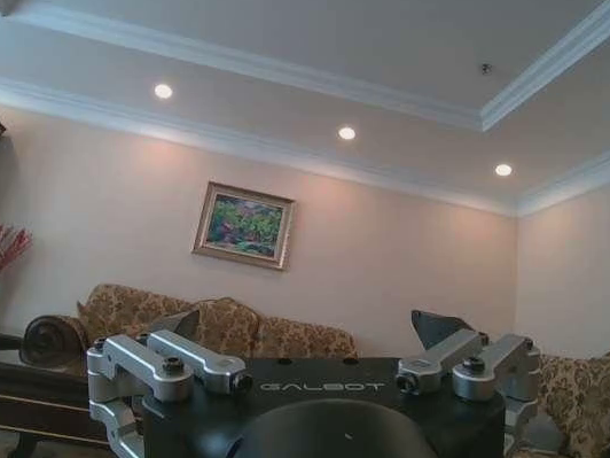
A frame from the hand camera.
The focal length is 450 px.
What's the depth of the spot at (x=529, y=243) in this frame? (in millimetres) 4369 millimetres
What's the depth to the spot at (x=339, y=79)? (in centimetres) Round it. 334 centimetres
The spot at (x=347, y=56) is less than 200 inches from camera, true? yes
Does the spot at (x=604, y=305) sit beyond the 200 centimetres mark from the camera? yes
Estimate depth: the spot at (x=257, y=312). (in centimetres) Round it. 387 centimetres
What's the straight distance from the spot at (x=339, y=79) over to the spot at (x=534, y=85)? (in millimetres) 1306 millimetres
